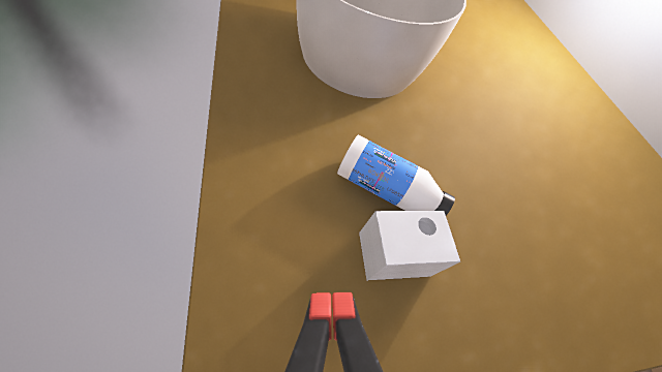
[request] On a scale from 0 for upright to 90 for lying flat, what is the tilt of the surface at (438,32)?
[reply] 1°
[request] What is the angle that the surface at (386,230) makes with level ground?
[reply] 1°
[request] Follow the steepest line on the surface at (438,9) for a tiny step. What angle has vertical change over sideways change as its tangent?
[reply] 86°
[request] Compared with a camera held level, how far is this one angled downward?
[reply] 57°
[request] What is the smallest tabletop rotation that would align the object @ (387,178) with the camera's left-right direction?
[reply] 27°
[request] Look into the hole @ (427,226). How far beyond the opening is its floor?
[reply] 1.0 cm
